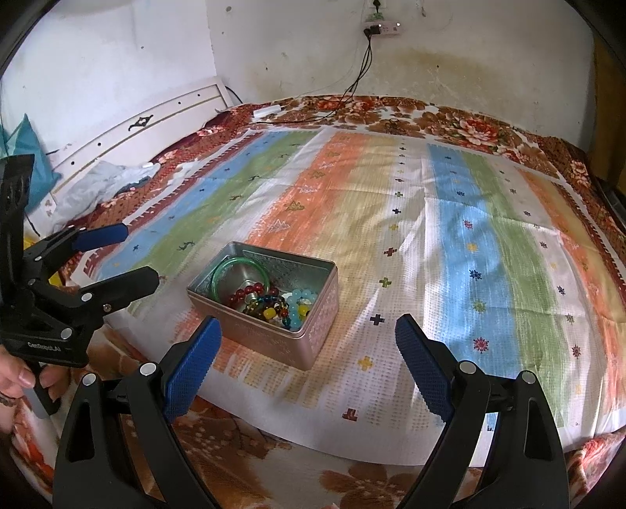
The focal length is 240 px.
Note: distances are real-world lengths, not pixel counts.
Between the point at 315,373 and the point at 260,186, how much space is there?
1.380 feet

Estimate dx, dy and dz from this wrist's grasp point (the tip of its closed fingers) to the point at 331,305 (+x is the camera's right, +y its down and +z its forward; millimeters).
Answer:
(19, 13, 112)

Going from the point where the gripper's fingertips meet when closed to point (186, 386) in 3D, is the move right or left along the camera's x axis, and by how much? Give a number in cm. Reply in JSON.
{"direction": "left", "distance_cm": 4.8}

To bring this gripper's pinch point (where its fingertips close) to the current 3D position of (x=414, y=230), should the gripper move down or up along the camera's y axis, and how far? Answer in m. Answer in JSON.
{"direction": "up", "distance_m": 0.079}

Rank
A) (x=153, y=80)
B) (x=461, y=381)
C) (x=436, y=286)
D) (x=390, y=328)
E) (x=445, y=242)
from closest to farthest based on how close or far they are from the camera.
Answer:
1. (x=461, y=381)
2. (x=390, y=328)
3. (x=436, y=286)
4. (x=445, y=242)
5. (x=153, y=80)

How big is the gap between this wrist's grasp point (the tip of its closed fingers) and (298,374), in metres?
0.12

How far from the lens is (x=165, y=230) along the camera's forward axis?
431mm

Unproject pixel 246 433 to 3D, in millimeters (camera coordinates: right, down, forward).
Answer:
(-63, 169, 178)

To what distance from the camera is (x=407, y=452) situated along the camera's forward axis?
0.14m

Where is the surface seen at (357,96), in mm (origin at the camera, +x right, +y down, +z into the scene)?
(215, -764, 957)

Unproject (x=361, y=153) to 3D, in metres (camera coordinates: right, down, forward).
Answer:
(0.137, -0.287, 0.618)

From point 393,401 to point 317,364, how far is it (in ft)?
0.28

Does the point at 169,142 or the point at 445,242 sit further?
the point at 169,142

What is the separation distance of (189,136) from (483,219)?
117.8cm

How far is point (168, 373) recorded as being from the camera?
66mm

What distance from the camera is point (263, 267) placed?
0.29m

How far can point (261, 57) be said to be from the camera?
37.23 inches

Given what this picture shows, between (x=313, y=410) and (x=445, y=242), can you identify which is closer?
(x=313, y=410)

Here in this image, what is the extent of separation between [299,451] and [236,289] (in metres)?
0.21

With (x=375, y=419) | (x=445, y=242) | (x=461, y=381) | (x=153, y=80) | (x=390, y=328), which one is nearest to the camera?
(x=461, y=381)

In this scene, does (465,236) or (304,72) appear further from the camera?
(304,72)

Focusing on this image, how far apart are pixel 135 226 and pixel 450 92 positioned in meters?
1.27

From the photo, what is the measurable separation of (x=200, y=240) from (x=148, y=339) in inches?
7.85

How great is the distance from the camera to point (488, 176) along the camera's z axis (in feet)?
1.66

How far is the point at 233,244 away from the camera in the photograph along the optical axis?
0.28 m

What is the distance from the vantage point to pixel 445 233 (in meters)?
0.36

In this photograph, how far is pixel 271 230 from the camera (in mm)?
403
